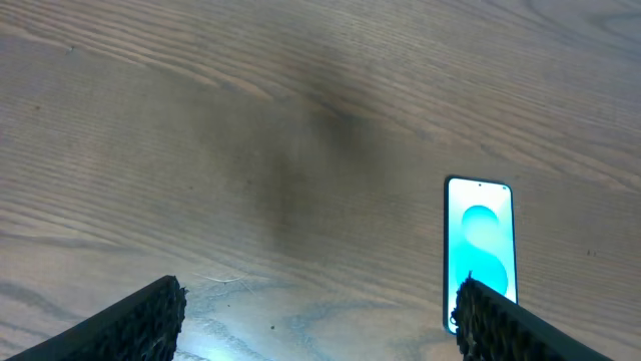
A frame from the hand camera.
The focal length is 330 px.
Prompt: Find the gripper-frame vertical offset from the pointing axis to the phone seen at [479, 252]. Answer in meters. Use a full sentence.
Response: In the gripper frame, the vertical correction needed to align with the phone seen at [479, 252] is 0.144 meters down.

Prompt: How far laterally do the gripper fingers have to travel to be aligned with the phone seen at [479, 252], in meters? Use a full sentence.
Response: The left/right displacement of the phone seen at [479, 252] relative to the tool tip is 0.163 meters right.

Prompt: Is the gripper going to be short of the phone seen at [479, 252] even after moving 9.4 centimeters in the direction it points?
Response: yes

